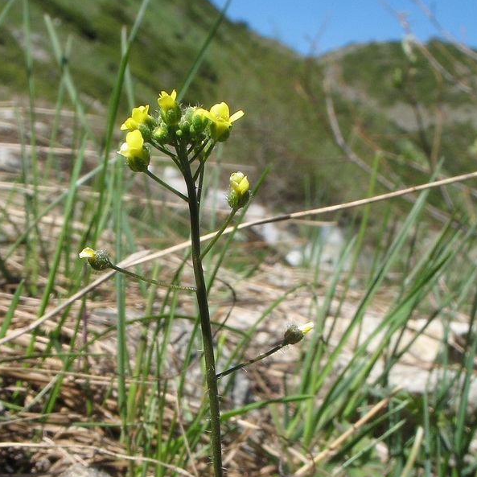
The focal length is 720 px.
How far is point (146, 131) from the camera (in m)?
0.138
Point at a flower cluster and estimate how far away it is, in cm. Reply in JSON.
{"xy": [174, 130], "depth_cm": 13.5}
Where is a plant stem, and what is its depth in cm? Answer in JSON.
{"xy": [215, 435], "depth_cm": 14.2}
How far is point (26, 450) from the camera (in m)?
0.238
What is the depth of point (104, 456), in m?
0.240
